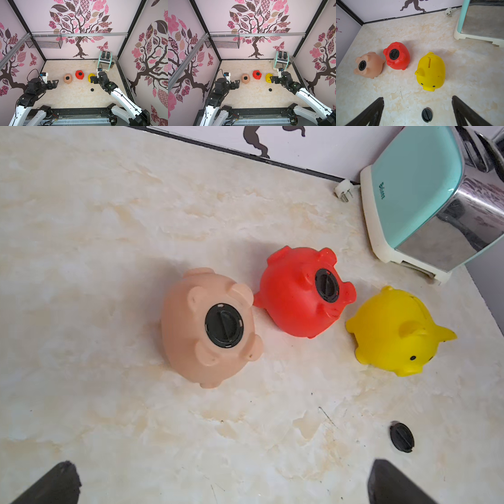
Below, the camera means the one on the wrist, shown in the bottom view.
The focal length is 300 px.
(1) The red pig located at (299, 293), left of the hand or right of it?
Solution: right
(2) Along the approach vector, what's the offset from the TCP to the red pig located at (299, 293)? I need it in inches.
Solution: 10.8 inches
